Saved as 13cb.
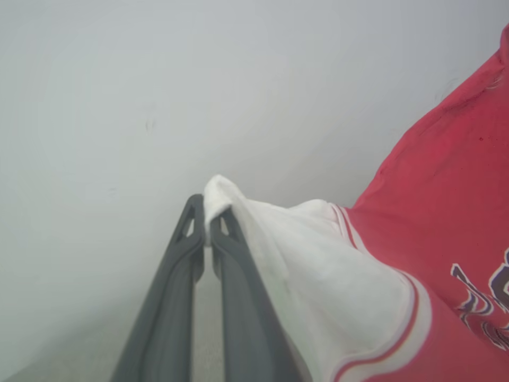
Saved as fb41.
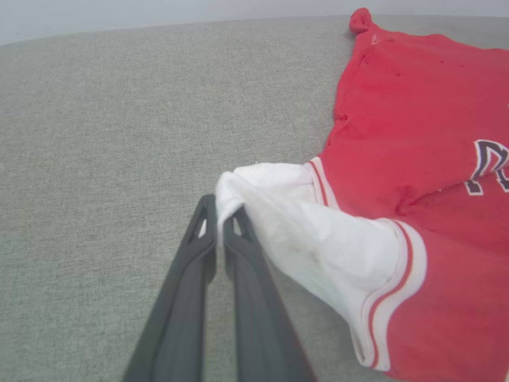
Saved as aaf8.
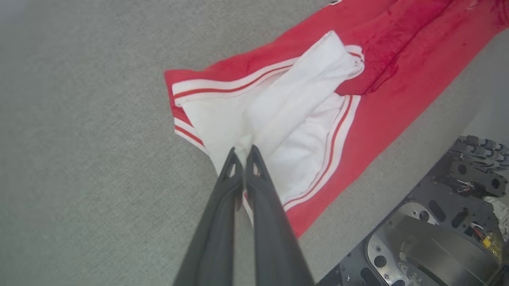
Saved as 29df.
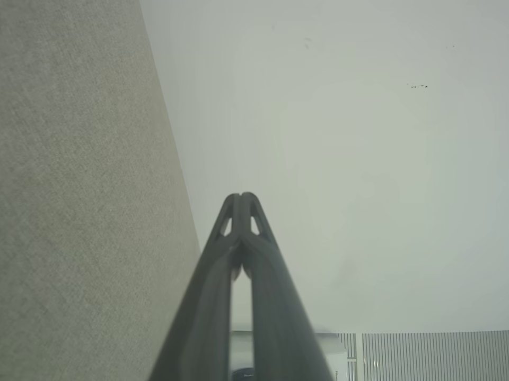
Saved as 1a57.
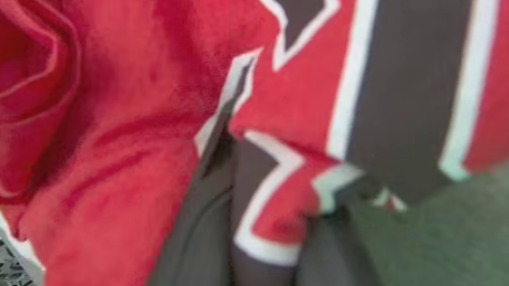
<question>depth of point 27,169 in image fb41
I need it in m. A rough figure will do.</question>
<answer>about 0.19 m</answer>
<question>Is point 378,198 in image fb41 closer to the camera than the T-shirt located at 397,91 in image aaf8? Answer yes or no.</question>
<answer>yes</answer>
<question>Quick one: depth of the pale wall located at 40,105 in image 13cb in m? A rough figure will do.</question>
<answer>about 0.37 m</answer>
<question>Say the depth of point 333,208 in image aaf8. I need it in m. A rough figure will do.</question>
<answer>about 0.22 m</answer>
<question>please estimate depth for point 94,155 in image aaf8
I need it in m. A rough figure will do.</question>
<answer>about 0.20 m</answer>
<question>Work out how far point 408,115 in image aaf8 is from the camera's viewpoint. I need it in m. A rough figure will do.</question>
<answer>about 0.23 m</answer>
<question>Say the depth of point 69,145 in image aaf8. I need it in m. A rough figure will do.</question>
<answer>about 0.20 m</answer>
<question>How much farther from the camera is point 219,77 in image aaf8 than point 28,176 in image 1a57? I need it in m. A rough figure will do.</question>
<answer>0.04 m</answer>
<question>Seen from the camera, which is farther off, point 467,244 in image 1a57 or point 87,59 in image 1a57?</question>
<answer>point 87,59 in image 1a57</answer>
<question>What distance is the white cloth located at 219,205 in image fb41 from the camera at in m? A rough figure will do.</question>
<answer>about 0.09 m</answer>
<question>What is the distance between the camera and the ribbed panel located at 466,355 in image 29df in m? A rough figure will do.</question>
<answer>about 1.04 m</answer>
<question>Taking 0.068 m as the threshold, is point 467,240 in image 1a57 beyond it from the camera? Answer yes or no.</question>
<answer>yes</answer>
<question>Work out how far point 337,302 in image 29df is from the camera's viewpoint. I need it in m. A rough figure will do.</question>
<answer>about 1.02 m</answer>
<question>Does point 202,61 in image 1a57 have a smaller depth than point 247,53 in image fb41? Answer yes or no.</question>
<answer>yes</answer>
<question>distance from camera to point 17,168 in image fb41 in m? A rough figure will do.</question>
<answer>about 0.19 m</answer>
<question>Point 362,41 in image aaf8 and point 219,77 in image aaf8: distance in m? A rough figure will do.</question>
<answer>about 0.17 m</answer>
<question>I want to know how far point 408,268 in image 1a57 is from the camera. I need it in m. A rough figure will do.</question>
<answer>about 0.11 m</answer>
